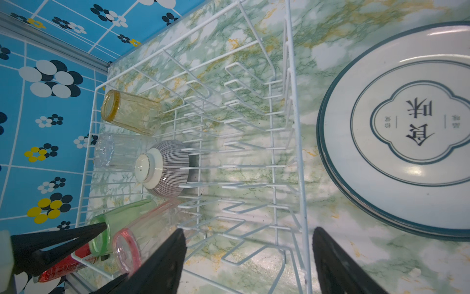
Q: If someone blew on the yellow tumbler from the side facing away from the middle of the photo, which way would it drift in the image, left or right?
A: right
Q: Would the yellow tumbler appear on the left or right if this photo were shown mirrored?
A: right
